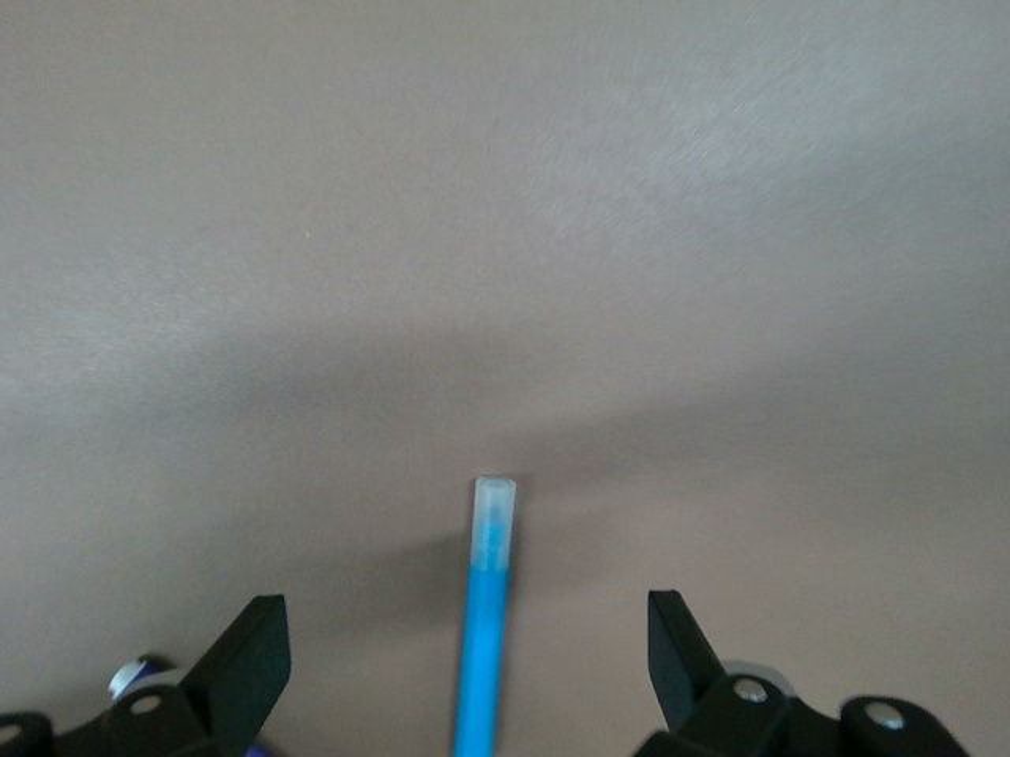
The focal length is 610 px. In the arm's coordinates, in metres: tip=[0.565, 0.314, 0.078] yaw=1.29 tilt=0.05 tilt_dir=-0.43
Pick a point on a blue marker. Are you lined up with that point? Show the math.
Blue marker: at (496, 492)
Spot straight below the gripper: (480, 499)
Offset right in the image ≈ 0.005 m
Offset up in the image ≈ 0.003 m
Image right, in the arm's axes = (cos(yaw), sin(yaw)) = (cos(1.29), sin(1.29)) = (0.277, 0.961)
Image up, in the arm's axes = (-sin(yaw), cos(yaw)) = (-0.961, 0.277)
Move = offset right · image right + offset up · image up = 0.005 · (0.277, 0.961) + 0.003 · (-0.961, 0.277) = (-0.001, 0.006) m
New position = tip + move = (0.565, 0.314) + (-0.001, 0.006) = (0.564, 0.320) m
Length of the move = √((-0.001)² + 0.006²) = 0.006 m
Lined up (within 0.02 m)? 0.006 < 0.02, so yes
